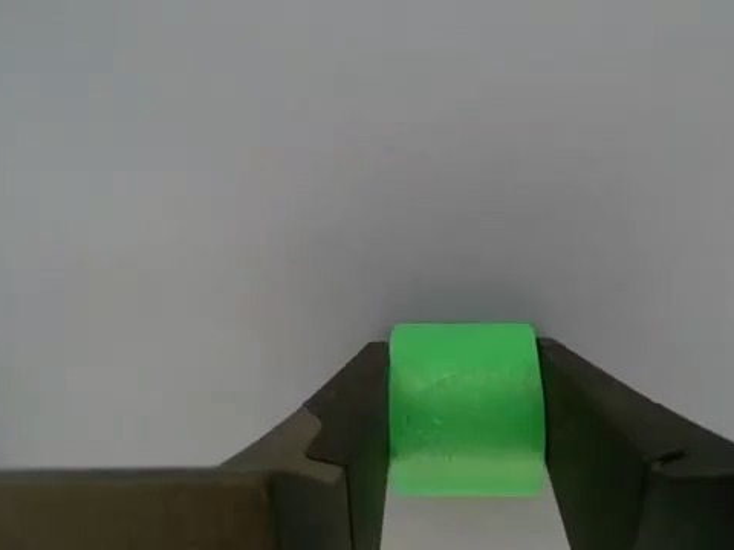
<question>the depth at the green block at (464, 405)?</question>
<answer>9.2 cm.</answer>
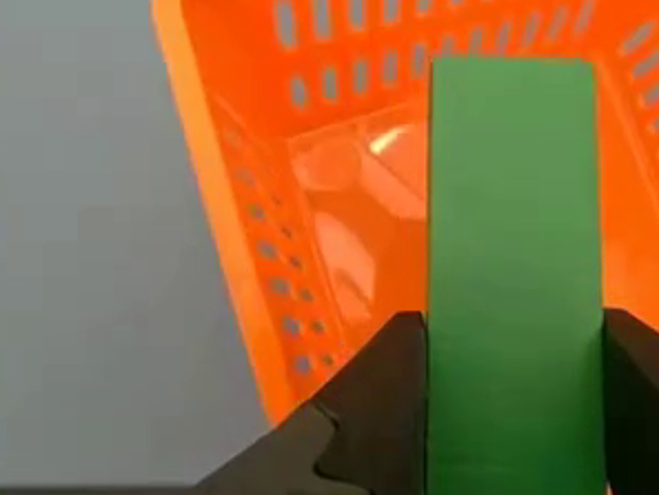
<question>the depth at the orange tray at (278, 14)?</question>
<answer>12.8 cm.</answer>
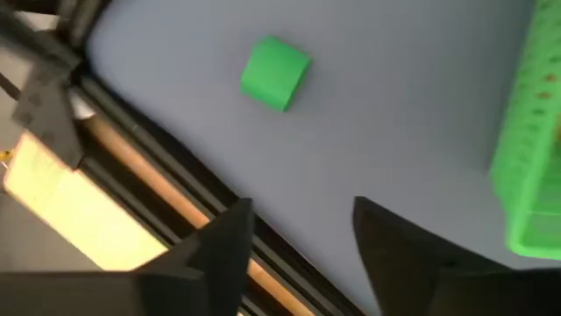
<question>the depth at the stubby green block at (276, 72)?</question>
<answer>17.0 cm.</answer>
